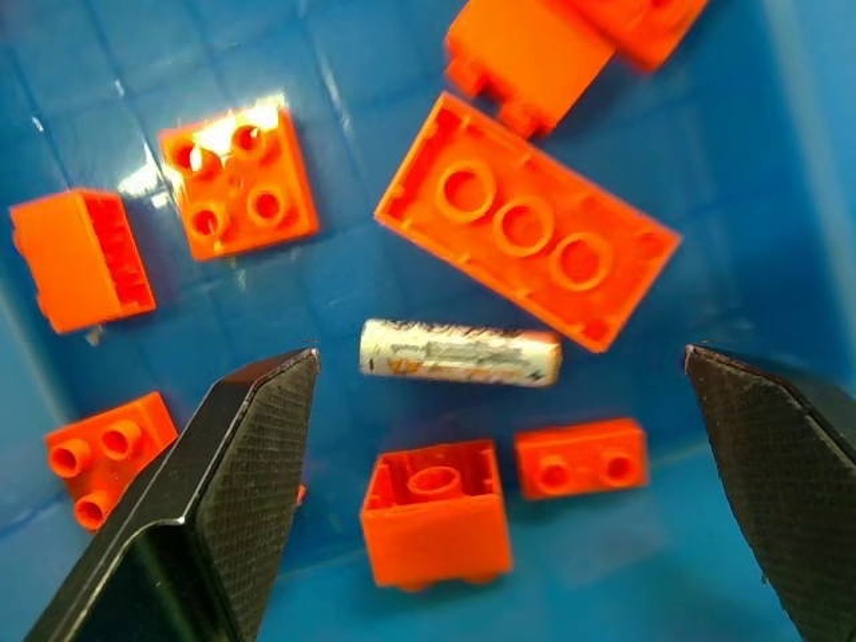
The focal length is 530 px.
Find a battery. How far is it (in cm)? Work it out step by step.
Pixel: (458, 353)
Opposite edges: (360, 346), (559, 361)
Apparent span = √((559 - 360)² + (361 - 346)²) = 200 px
Physical span ≈ 4.8 cm
Depth = focal length × physical span / apparent span = 530 × 4.8 / 200 = 12.7 cm
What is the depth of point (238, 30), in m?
0.13
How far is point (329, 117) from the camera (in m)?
0.13
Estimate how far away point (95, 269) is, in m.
0.13
